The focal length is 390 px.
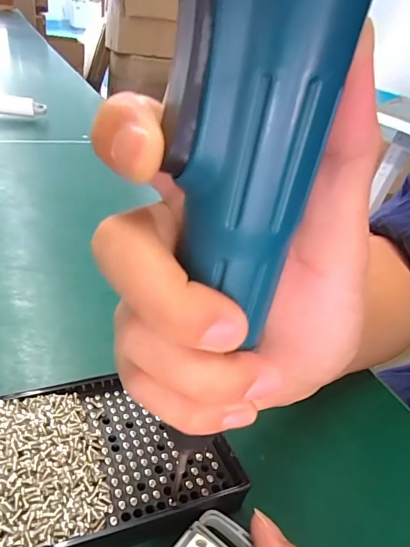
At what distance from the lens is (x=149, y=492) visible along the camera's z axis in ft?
0.587

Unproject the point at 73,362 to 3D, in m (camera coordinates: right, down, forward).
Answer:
(-0.093, 0.062, 0.257)

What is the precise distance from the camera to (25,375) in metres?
0.238

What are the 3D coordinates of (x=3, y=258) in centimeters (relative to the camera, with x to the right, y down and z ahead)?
(-18.6, -1.5, 34.0)

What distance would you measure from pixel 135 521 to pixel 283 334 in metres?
0.114

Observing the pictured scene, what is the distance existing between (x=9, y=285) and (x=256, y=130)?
27.8 centimetres

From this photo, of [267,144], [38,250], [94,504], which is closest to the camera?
[267,144]

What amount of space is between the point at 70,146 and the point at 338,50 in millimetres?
586

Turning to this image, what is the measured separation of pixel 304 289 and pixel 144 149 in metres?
0.065

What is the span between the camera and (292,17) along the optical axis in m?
0.094

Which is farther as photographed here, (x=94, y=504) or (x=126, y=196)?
(x=126, y=196)

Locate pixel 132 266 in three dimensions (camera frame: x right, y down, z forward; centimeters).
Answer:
(-2.0, -0.2, 10.5)

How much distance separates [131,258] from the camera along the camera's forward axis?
10.6cm

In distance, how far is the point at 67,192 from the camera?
49.6 cm

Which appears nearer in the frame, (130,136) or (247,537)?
(130,136)

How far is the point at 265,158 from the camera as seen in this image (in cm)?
10.2

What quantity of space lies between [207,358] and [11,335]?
209 millimetres

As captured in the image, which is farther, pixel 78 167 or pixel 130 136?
pixel 78 167

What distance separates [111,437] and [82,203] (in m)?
0.345

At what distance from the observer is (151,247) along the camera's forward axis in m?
0.110

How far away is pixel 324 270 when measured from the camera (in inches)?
5.10

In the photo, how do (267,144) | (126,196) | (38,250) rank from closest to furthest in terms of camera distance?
(267,144), (38,250), (126,196)

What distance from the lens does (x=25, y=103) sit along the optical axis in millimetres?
661
